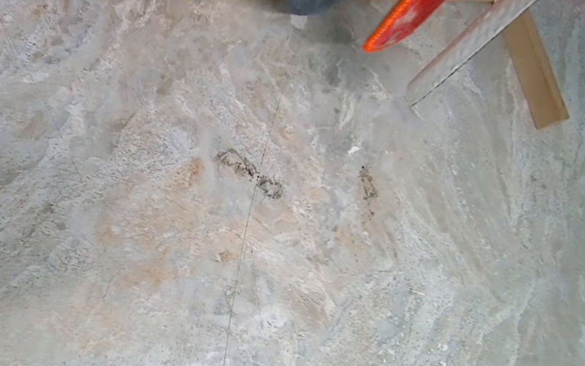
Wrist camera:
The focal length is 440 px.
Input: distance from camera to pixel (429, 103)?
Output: 43.6 cm
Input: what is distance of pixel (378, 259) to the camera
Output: 36.2 cm
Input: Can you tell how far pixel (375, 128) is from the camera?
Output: 39.8 cm
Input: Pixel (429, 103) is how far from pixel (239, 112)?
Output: 18.5 cm
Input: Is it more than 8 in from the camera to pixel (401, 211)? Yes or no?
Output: yes
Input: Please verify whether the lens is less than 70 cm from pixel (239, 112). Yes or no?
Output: yes
